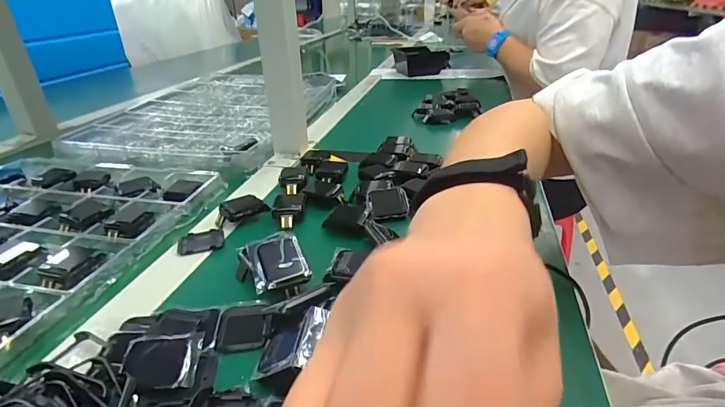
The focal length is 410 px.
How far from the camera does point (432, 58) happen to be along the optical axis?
41.15 inches

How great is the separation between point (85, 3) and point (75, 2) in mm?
27

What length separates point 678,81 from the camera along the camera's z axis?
23.4 cm

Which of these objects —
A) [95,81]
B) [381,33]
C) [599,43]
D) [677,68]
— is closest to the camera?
[677,68]

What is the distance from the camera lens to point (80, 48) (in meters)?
1.32

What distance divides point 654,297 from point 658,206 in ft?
1.20

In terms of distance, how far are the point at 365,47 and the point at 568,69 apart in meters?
1.43

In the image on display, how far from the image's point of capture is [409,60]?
3.333 feet

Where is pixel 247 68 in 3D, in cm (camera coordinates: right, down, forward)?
(-34.1, -40.0, 120.6)

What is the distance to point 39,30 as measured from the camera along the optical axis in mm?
1204

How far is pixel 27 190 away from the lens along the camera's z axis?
0.46 m

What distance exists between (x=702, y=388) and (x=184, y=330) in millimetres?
431

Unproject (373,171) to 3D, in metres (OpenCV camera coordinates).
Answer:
(0.013, -0.037, 0.468)

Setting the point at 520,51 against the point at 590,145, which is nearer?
the point at 590,145

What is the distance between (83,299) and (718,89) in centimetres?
44.3

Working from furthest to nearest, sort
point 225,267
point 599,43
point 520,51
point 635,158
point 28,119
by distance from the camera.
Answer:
point 520,51, point 599,43, point 28,119, point 225,267, point 635,158

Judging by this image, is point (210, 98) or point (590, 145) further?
point (210, 98)

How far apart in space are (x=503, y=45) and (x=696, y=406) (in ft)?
2.34

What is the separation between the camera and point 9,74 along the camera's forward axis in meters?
0.59

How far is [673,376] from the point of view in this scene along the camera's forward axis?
0.38 meters

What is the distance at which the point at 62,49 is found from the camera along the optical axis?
1309 mm

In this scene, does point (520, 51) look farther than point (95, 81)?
No

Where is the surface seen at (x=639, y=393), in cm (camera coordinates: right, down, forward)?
(24.9, 17.2, 36.7)
